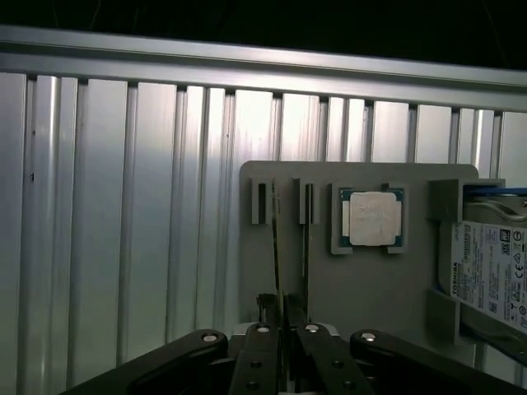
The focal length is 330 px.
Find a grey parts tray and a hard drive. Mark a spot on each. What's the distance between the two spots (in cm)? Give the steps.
Grey parts tray: at (362, 289), depth ~ 27.3 cm
Hard drive: at (494, 271), depth ~ 21.1 cm
Difference across the image ~ 7.4 cm
Depth difference = 27.3 - 21.1 = 6.2 cm
Distance = sqrt(difference across the image**2 + depth difference**2) = sqrt(7.4**2 + 6.2**2) = 9.7 cm
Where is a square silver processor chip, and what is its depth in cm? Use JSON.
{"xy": [372, 218], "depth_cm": 26.0}
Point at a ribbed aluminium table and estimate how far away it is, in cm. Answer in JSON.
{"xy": [124, 206], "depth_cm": 26.7}
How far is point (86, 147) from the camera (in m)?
0.263
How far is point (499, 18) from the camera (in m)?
1.135
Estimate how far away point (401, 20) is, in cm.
109.6
